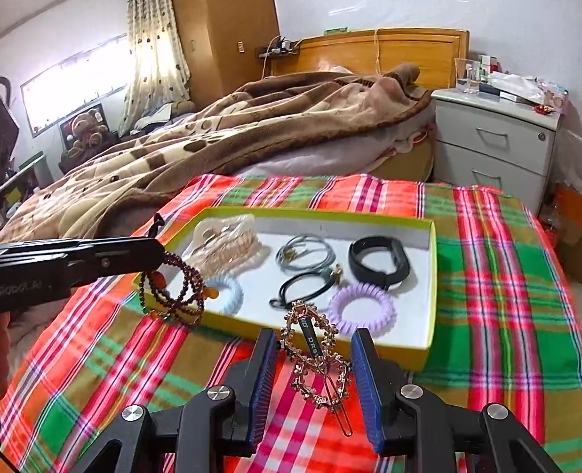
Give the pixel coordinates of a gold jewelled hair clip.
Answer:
[316, 358]

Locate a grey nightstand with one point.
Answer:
(493, 151)

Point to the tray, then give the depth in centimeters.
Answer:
(432,278), 21.4 centimeters

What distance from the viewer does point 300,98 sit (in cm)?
109.9

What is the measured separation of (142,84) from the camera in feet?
6.80

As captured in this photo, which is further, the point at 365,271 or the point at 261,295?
the point at 261,295

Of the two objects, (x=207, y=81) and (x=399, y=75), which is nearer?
(x=399, y=75)

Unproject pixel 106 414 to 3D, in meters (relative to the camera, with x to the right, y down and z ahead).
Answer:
(-0.166, 0.147, 0.179)

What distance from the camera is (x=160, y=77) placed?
216.2 cm

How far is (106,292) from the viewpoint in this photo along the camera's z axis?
0.31 m

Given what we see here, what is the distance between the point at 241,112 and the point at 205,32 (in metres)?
1.16

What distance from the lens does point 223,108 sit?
4.352 feet

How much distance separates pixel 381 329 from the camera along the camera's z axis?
0.21 meters

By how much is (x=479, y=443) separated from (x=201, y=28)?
238.4cm

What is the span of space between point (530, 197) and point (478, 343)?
75.2cm

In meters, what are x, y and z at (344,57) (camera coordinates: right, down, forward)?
(0.279, -1.031, 1.406)

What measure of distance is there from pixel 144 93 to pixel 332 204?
2543 mm

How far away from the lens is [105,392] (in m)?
0.20

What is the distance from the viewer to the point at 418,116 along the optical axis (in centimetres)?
81.3
